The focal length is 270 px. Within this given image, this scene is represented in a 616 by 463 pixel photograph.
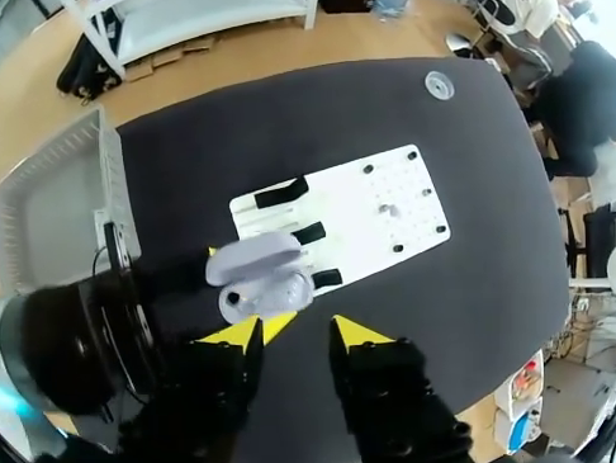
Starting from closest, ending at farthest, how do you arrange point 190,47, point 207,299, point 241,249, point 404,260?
point 241,249, point 207,299, point 404,260, point 190,47

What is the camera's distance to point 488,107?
0.430m

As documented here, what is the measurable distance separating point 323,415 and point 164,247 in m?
0.342

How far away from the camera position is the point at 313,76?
15.42 inches

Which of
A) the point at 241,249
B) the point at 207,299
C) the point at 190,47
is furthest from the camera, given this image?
the point at 190,47

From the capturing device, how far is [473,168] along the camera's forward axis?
40.4 cm

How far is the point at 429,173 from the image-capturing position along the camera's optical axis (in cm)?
39.2

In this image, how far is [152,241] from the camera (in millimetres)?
340

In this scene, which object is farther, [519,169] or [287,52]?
[287,52]

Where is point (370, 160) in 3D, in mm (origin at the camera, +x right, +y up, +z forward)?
(92, 104, 377)

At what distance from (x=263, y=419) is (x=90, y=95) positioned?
1.734 meters

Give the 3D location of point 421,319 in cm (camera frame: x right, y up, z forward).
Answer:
(17.2, -13.4, 36.7)

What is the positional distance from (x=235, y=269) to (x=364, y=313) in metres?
0.281

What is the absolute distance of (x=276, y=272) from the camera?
133 millimetres

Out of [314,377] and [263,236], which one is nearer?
[263,236]

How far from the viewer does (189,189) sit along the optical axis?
13.91 inches

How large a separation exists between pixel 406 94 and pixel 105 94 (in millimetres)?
1615

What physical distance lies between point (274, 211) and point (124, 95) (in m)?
1.421

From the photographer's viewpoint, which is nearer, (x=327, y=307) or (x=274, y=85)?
(x=327, y=307)

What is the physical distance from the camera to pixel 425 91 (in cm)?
41.2

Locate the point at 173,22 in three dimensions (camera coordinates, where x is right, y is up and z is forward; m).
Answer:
(-0.747, 1.154, 1.001)

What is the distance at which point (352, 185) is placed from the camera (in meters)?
0.370

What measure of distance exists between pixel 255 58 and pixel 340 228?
1257mm
